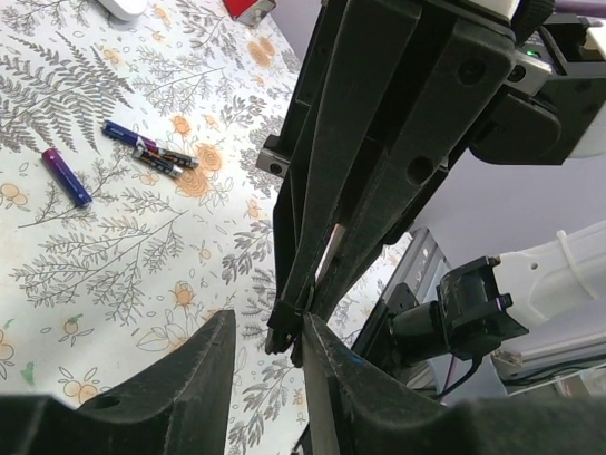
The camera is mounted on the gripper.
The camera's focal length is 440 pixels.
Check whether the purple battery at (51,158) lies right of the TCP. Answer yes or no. No
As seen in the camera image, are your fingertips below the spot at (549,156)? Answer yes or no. Yes
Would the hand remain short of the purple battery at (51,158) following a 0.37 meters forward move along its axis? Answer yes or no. No
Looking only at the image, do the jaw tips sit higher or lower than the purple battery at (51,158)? Lower
